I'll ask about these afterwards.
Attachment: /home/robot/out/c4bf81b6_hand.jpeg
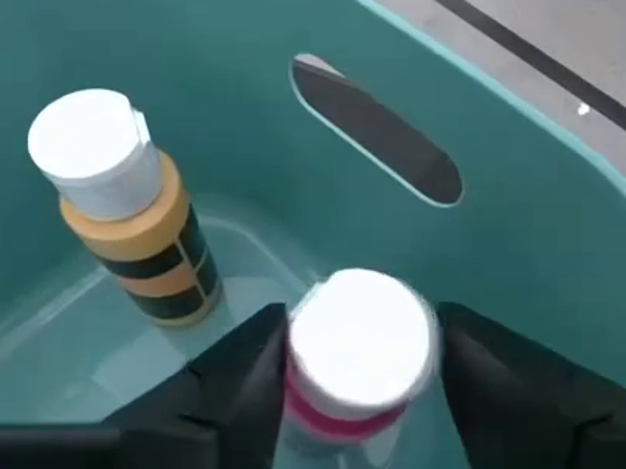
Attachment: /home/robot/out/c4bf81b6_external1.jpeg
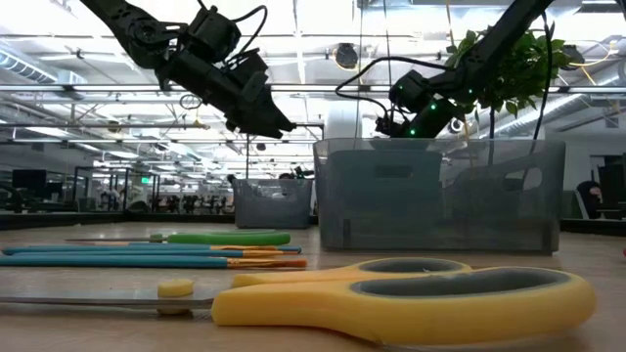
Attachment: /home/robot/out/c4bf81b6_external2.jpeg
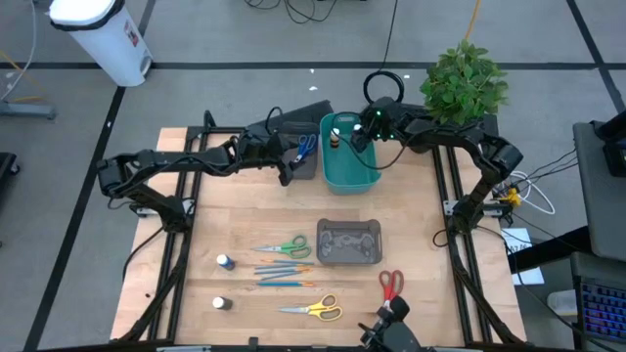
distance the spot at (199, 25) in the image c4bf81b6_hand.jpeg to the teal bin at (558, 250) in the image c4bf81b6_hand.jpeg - 11.8 cm
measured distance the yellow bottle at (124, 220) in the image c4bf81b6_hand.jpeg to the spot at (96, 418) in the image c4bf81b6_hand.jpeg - 9.0 cm
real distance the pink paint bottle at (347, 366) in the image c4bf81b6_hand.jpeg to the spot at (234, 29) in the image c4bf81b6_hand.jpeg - 10.5 cm
